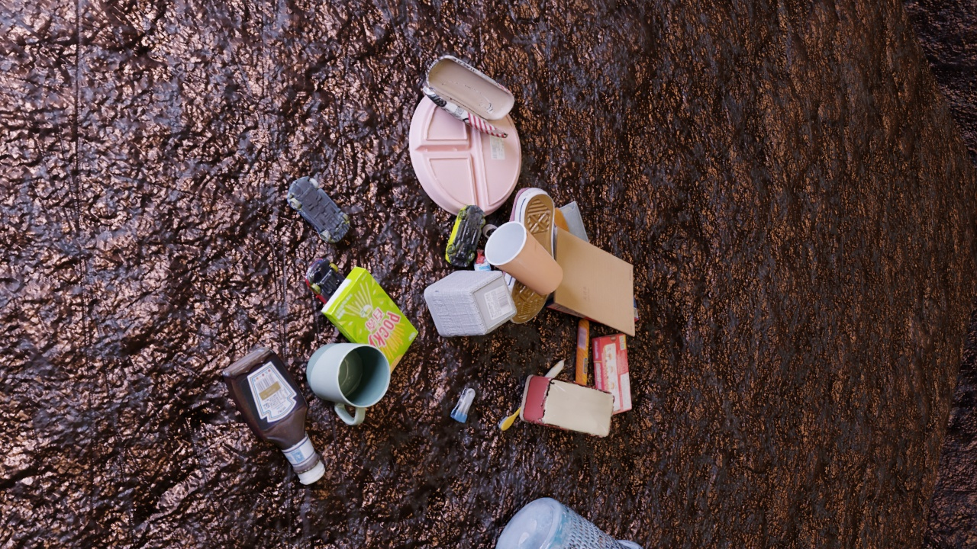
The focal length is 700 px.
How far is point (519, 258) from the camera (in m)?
1.076
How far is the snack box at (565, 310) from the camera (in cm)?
131.3
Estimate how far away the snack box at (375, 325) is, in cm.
102.6
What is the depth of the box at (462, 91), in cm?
111.7
